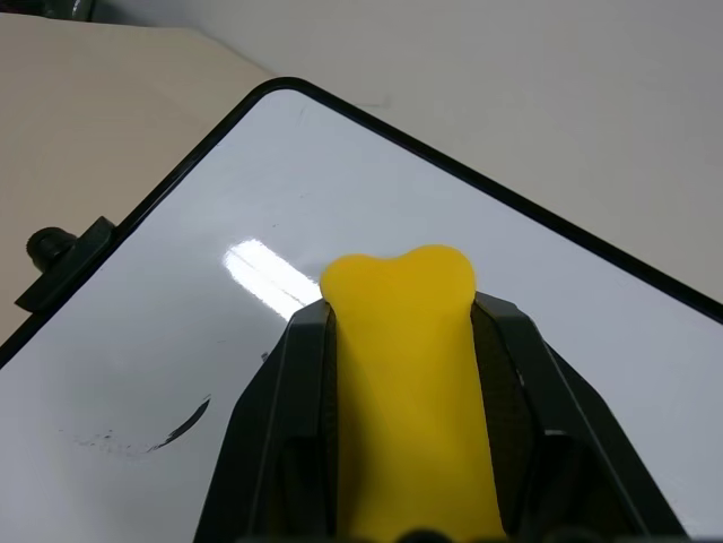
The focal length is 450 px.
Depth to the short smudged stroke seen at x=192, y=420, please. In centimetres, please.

11.2

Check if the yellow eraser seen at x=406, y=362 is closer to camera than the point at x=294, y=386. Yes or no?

no

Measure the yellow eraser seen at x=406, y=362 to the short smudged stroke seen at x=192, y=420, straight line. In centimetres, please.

5.9

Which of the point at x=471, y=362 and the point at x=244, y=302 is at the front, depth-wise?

point at x=471, y=362

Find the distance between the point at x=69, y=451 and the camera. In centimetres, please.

11.1

